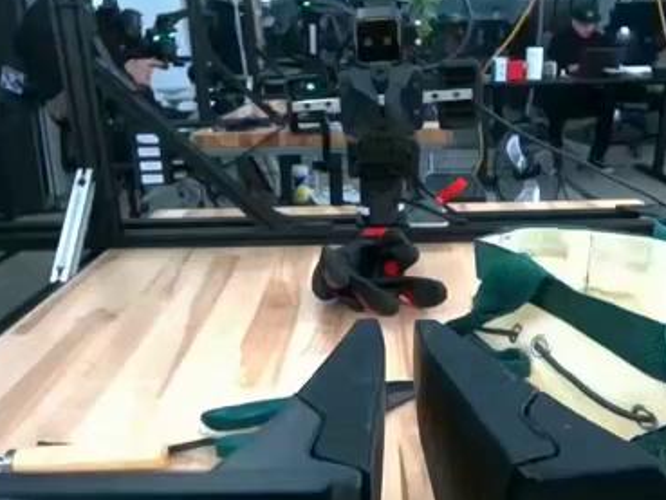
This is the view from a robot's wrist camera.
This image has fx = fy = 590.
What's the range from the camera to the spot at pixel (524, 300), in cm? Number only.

25.8

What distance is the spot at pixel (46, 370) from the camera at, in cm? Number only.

48.9

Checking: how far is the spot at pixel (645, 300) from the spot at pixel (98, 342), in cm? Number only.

44.3

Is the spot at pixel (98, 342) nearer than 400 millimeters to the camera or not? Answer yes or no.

no

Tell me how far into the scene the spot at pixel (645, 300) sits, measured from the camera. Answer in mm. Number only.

300

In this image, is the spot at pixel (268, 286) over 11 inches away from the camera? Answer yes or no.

yes

